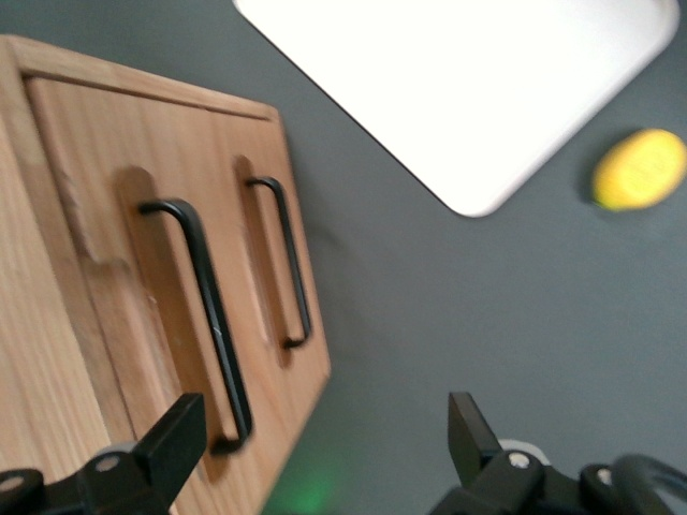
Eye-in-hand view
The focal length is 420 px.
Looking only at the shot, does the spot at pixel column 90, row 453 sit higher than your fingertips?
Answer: no
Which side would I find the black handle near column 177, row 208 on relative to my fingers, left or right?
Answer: left
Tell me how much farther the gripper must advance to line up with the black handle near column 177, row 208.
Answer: ~10.2 cm
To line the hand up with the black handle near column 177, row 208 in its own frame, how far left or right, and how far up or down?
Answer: 9.4 cm left and 7.0 cm up
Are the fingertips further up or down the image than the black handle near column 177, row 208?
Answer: down
